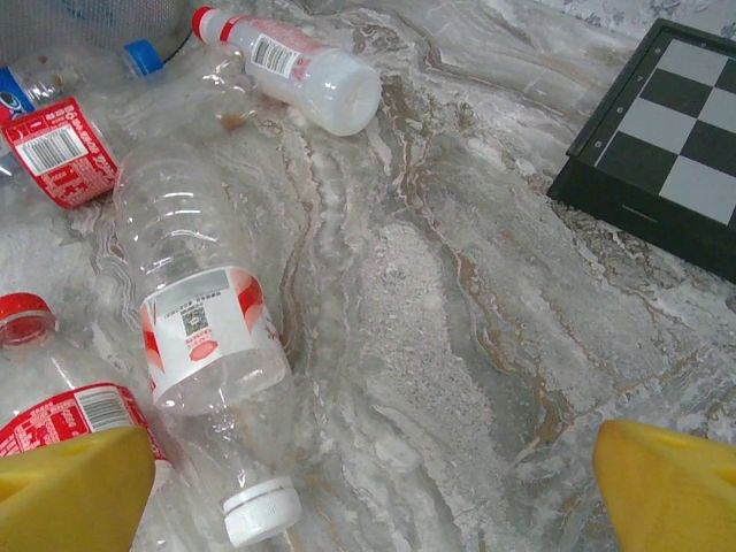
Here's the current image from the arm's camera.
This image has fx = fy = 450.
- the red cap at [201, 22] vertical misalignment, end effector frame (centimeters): 11 up
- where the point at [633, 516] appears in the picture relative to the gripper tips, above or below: below
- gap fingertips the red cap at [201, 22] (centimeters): 42
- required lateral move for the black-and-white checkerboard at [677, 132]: right
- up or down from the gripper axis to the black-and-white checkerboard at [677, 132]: up
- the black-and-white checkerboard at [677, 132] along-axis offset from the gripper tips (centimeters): 24
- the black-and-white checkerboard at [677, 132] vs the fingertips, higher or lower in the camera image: higher
